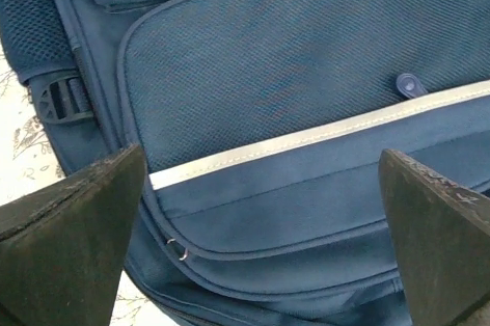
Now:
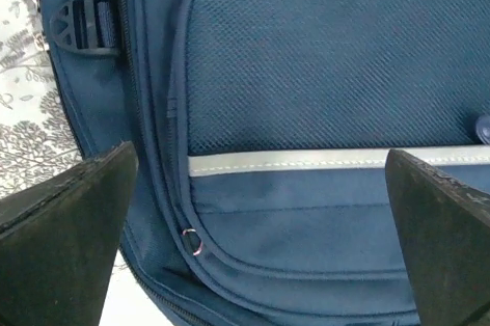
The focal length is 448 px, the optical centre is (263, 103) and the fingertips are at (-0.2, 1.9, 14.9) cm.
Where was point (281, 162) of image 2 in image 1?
[228, 160]
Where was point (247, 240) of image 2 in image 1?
[217, 232]
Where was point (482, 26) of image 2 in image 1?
[378, 3]
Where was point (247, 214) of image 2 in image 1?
[211, 210]
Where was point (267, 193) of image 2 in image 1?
[223, 189]
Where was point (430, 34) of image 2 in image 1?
[332, 23]
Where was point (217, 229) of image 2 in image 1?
[189, 229]
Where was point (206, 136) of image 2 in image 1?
[161, 155]
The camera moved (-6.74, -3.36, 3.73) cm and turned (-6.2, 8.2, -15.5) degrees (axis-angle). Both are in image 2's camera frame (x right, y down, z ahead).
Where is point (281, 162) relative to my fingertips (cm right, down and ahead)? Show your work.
Match in image 1: (228, 160)
Lens distortion: small
Corrected for the turn = (228, 160) rotated by (6.2, -8.2, 15.5) degrees = (156, 92)
Disparity in x = 156 − 281 = -125 px
Pixels from centre = 156 − 263 = -107 px
Depth = (focal length × move right − pixels from centre × move ahead) ÷ disparity = (448 × (-6.74) − (-107) × 3.73) ÷ (-125) = (-3019.52 − (-399.11)) ÷ (-125) = -2620.41 ÷ (-125) = 21.0 cm
Right of the camera = (x − centre x) × depth ÷ focal length = (281 − 263) × 21.0 ÷ 448 = 0.8 cm
Down from the camera = (y − centre y) × depth ÷ focal length = (162 − 103) × 21.0 ÷ 448 = 2.8 cm
From the fingertips = (right, down, depth) − fingertips = (0.8, 2.8, 21.0) − (-0.2, 1.9, 14.9) = (1.0, 0.9, 6.1) cm
Is that point where the fingertips would close? no
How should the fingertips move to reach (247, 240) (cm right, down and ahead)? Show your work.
Match in image 1: (217, 232)
Lens distortion: small
Corrected for the turn = (217, 232) rotated by (6.2, -8.2, 15.5) degrees = (126, 159)
Disparity in x = 126 − 247 = -121 px
Pixels from centre = 126 − 263 = -137 px
Depth = (focal length × move right − pixels from centre × move ahead) ÷ disparity = (448 × (-6.74) − (-137) × 3.73) ÷ (-121) = (-3019.52 − (-511.01)) ÷ (-121) = -2508.51 ÷ (-121) = 20.7 cm
Right of the camera = (x − centre x) × depth ÷ focal length = (247 − 263) × 20.7 ÷ 448 = -0.7 cm
Down from the camera = (y − centre y) × depth ÷ focal length = (240 − 103) × 20.7 ÷ 448 = 6.3 cm
From the fingertips = (right, down, depth) − fingertips = (-0.7, 6.3, 20.7) − (-0.2, 1.9, 14.9) = (-0.5, 4.4, 5.8) cm
Is that point where the fingertips would close? no
